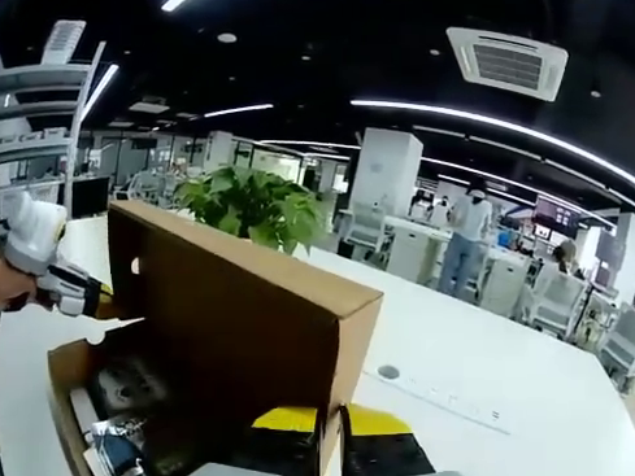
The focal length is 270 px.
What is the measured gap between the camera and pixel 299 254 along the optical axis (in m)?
1.053

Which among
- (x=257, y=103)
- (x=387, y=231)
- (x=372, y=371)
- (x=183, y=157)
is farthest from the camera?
(x=183, y=157)

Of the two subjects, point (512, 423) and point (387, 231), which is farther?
point (387, 231)

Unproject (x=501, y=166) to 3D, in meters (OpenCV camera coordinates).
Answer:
(4.096, -1.777, 5.062)

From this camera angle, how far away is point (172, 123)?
556.5cm

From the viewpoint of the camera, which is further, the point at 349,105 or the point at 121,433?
the point at 349,105

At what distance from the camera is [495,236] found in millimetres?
4593

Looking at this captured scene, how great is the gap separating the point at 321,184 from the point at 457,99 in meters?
3.602

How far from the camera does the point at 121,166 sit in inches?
195.82

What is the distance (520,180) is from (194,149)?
301.01 inches

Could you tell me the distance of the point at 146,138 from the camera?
5279 millimetres

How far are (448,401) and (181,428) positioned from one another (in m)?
0.397

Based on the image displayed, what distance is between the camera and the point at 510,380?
0.413 m

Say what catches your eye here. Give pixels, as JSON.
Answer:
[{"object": "shoe box", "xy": [227, 331]}]

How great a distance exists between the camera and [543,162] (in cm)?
398.1

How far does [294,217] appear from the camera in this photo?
0.661 meters

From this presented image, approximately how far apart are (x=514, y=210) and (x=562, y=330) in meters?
4.096

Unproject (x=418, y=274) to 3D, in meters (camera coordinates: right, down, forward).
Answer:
(1.184, 0.408, 3.038)
